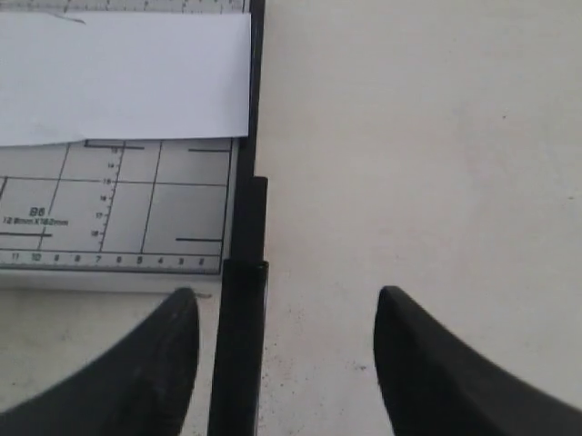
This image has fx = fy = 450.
(1) How far are you from the white paper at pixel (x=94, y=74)? Measure from the fingertips. I need it in centimetres. Just the number.
Solution: 22.2
